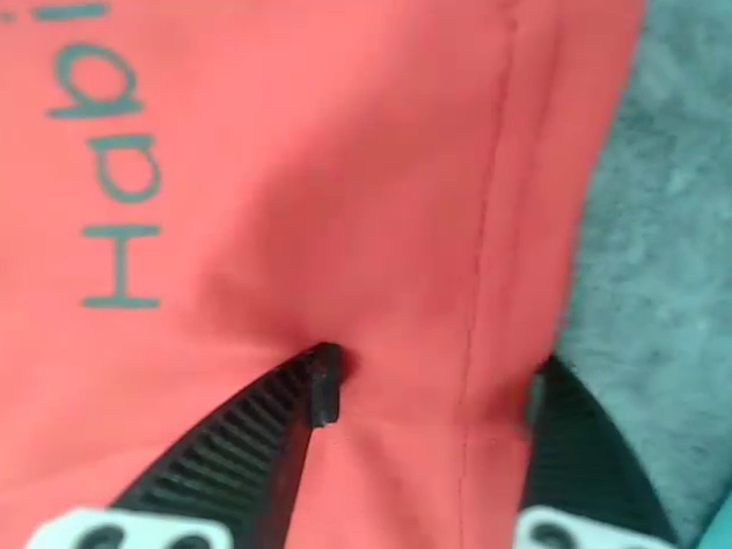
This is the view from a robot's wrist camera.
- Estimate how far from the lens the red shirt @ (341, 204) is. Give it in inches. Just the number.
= 4.0
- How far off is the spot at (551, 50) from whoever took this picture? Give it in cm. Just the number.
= 8.4
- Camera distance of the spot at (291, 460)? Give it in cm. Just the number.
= 10.2
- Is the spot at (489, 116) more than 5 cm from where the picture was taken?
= yes
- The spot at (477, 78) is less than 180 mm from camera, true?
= yes
